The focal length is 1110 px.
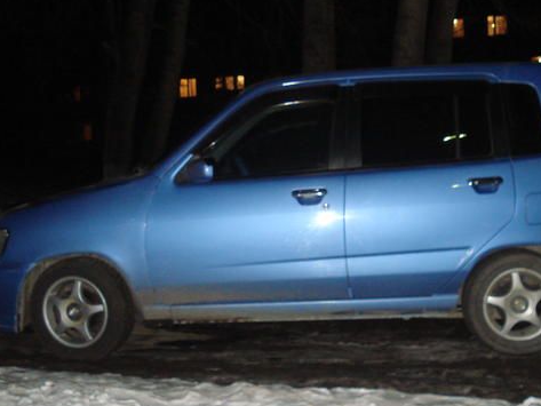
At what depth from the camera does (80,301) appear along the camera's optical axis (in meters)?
7.61

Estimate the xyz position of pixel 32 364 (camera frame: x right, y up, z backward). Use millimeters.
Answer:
(-1623, -1100, -7594)

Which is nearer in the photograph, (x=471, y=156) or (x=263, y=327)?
(x=471, y=156)

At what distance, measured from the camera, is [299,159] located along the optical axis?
7.37 metres

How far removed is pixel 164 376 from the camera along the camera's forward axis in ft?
23.0

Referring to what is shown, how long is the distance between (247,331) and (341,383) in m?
1.93

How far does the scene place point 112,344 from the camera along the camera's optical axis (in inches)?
297

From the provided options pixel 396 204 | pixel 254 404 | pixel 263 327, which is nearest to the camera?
pixel 254 404

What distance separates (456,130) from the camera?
7.30 meters

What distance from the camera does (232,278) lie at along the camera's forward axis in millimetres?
7346

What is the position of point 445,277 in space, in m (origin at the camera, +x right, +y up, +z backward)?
(1.14, -0.49, -7.22)

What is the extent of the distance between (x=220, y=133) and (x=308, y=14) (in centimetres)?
734

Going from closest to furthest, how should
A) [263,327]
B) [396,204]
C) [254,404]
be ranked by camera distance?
[254,404] → [396,204] → [263,327]

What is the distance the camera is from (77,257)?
7575 millimetres

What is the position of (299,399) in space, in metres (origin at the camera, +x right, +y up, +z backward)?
(0.15, -1.03, -5.80)

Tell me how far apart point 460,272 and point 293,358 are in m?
1.26

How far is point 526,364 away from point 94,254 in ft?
9.62

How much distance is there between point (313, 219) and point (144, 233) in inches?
44.9

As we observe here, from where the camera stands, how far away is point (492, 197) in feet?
23.4

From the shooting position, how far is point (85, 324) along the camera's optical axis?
7.62 m

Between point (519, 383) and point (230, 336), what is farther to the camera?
point (230, 336)

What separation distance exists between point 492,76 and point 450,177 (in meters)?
0.77
